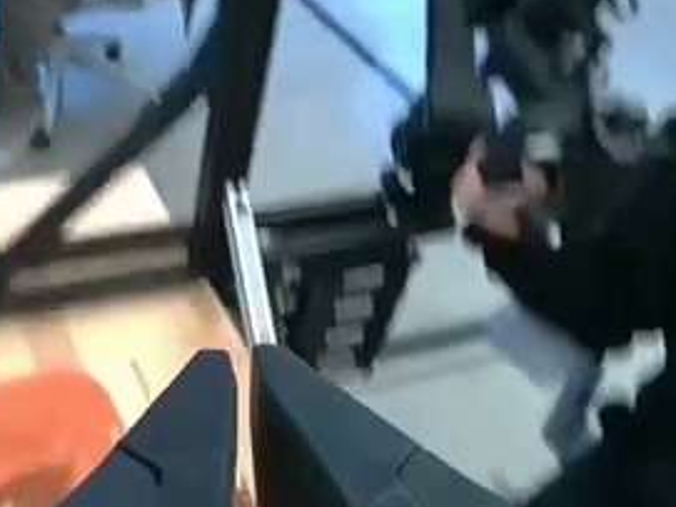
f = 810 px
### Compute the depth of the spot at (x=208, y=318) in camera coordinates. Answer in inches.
roughly 27.8 inches

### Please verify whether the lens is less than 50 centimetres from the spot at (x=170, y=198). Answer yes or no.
no

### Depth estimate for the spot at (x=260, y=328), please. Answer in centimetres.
roughly 68.8 centimetres

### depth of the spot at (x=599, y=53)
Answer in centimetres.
roughly 65.2 centimetres

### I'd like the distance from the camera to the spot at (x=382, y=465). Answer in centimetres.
roughly 7.3 centimetres

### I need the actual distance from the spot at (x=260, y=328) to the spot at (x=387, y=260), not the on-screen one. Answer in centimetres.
roughly 19.6 centimetres

